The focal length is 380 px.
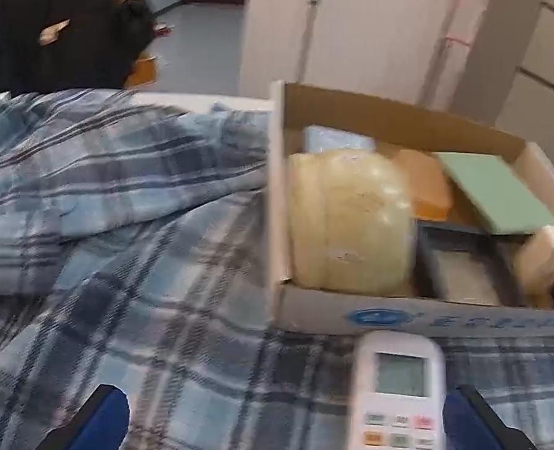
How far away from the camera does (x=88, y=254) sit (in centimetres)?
18.6

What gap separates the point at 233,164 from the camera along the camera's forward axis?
10.06 inches

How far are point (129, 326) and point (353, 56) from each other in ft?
5.131

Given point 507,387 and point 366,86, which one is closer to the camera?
point 507,387

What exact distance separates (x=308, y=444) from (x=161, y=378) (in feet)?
0.223

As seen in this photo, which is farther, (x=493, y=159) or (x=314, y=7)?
(x=314, y=7)

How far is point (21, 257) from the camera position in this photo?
0.153 metres

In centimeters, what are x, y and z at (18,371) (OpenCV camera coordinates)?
(-11.1, 5.8, 12.6)

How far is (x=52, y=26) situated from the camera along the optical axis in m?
0.984

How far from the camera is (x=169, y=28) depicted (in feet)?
9.537

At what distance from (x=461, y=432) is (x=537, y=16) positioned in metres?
1.260

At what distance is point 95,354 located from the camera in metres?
0.151

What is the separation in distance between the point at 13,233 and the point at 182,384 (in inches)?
4.42

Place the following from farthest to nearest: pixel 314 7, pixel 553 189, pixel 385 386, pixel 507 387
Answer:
pixel 314 7 > pixel 553 189 > pixel 507 387 > pixel 385 386

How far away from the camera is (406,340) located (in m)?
0.160

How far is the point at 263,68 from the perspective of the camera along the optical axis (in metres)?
1.583

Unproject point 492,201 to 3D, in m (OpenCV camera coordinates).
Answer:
(0.150, -0.021, 0.237)

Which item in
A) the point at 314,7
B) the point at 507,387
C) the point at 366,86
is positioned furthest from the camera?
the point at 366,86

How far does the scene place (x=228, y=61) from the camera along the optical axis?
236.1 cm

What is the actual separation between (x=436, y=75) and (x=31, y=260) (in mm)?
1439

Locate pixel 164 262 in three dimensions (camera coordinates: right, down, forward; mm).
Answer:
(-58, 18, 189)

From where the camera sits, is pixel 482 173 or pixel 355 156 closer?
pixel 355 156

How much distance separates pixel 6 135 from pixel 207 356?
0.239 meters
